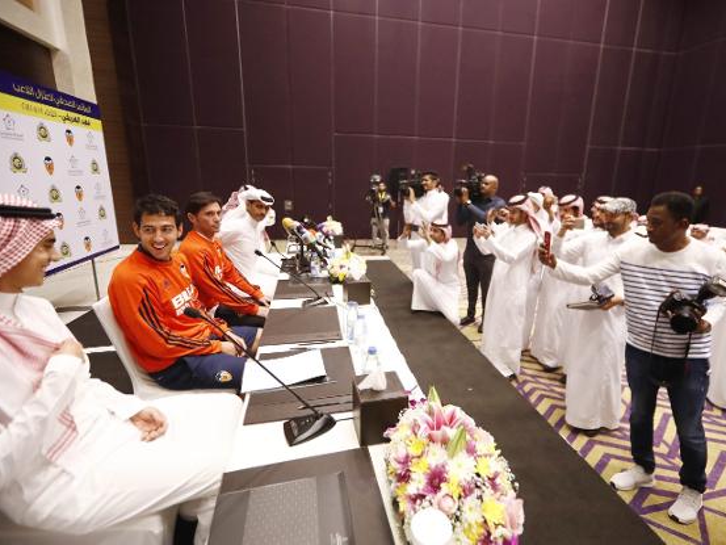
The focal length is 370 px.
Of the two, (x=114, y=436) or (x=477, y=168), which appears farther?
(x=477, y=168)

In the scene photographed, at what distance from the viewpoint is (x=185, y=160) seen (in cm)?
814

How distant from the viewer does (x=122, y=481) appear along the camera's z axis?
50.4 inches

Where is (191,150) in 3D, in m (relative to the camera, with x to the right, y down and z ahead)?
(-3.63, -2.59, 8.11)

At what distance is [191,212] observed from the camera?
9.48ft

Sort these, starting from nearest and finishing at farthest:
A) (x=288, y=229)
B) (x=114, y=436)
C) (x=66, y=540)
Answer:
(x=66, y=540), (x=114, y=436), (x=288, y=229)

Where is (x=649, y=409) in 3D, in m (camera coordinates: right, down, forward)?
(1.61, 0.77, 2.03)

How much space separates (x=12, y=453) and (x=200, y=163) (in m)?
8.10

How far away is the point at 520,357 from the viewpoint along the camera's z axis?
3545 millimetres

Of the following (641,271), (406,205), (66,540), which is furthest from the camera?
(406,205)

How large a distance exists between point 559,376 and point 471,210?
6.52 feet

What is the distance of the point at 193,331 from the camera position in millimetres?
2219

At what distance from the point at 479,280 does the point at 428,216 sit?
1.68 meters

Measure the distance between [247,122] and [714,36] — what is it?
34.7 feet

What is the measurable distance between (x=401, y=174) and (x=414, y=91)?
213cm

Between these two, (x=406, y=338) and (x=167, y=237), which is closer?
(x=167, y=237)

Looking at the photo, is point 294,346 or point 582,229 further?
point 582,229

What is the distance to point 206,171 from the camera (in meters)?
8.26

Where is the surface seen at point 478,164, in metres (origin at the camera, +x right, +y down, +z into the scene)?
(2.90, -2.69, 9.21)

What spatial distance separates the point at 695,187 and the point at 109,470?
1158cm

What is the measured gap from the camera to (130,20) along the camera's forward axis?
733cm

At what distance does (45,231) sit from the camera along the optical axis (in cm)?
133

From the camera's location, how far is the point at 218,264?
118 inches
